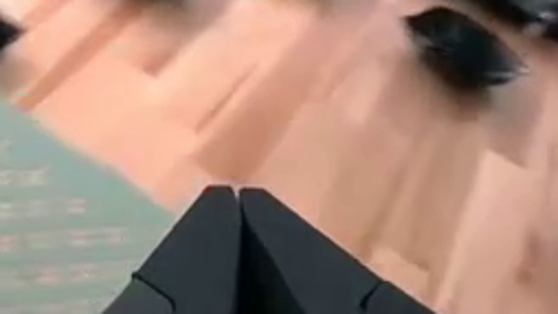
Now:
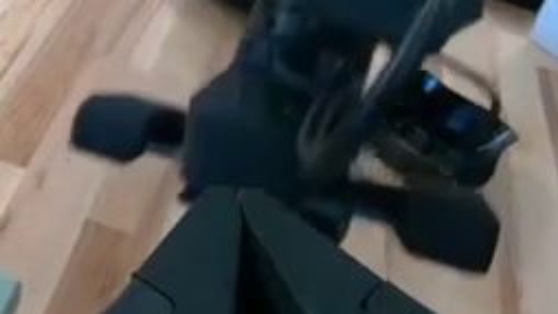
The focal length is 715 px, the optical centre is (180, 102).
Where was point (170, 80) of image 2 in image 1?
[379, 138]
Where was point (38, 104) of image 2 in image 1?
[257, 133]
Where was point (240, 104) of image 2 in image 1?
moved
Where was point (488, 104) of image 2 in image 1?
out of view
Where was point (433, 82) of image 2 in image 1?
out of view
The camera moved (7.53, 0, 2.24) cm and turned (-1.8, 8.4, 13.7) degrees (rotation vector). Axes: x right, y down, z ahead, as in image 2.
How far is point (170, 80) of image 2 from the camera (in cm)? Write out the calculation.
Same point in image 1: (379, 138)
Lens distortion: small
Corrected for the turn = (379, 138) rotated by (1.8, -8.4, -13.7) degrees = (271, 80)
Disparity in x = 271 - 170 = 101 px
Pixels from centre = 271 - 180 = 91 px
Depth = (focal length · move right - pixels from centre · move ahead) / disparity = (715 · 7.53 - 91 · 2.24) / 101 = (5383.95 - 203.84) / 101 = 5180.11 / 101 = 51.3 cm
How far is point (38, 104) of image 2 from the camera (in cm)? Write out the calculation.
Same point in image 1: (257, 133)
Lens distortion: small
Corrected for the turn = (257, 133) rotated by (1.8, -8.4, -13.7) degrees = (155, 104)
Disparity in x = 155 - 38 = 117 px
Pixels from centre = 155 - 180 = -25 px
Depth = (focal length · move right - pixels from centre · move ahead) / disparity = (715 · 7.53 - (-25) · 2.24) / 117 = (5383.95 - (-56)) / 117 = 5439.95 / 117 = 46.5 cm
